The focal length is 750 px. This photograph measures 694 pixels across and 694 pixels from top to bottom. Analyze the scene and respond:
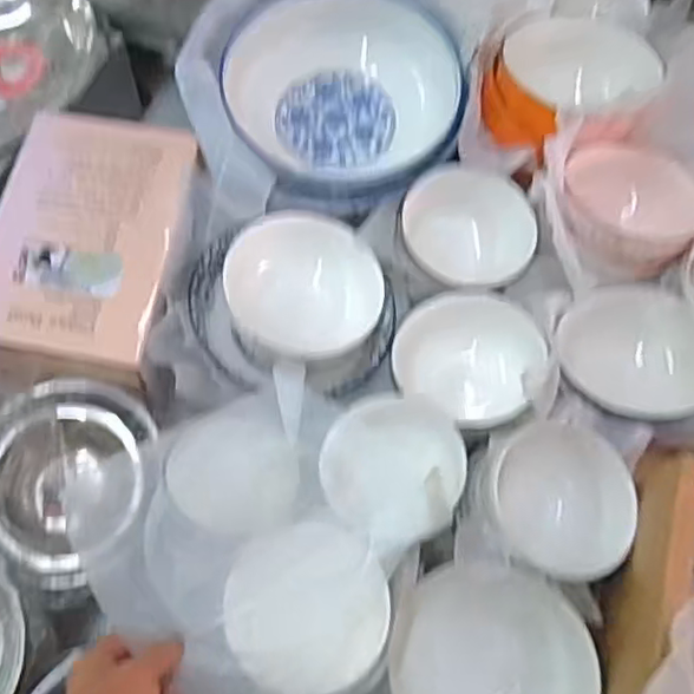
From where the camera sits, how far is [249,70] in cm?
79.1

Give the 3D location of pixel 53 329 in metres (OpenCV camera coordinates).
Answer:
(-0.258, -0.015, 0.636)

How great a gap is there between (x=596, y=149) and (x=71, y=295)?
499mm

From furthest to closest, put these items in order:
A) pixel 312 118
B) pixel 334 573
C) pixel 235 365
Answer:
pixel 312 118
pixel 235 365
pixel 334 573

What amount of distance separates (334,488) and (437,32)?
0.505 meters

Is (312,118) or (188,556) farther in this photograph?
(312,118)

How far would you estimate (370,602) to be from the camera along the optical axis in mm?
557

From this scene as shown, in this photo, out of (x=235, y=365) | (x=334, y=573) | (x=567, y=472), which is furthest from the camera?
(x=235, y=365)

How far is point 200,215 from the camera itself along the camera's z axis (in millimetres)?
718

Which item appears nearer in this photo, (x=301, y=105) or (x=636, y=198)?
(x=636, y=198)

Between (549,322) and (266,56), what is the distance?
407mm

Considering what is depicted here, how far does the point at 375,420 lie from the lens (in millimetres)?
612

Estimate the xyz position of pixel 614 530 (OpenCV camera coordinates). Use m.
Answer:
(0.202, 0.140, 0.618)

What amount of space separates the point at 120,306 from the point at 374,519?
28.4cm

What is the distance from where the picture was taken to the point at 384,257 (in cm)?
70.6

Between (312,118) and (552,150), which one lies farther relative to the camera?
(312,118)

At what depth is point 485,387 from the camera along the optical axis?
0.689 meters

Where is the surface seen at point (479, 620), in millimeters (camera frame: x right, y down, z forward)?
(99, 209, 608)

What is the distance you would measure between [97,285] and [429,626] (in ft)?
1.308

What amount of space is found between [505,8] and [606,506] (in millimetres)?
495

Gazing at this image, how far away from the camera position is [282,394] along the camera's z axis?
634 mm

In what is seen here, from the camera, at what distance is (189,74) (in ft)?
2.402

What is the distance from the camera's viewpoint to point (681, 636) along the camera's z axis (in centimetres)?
48.8
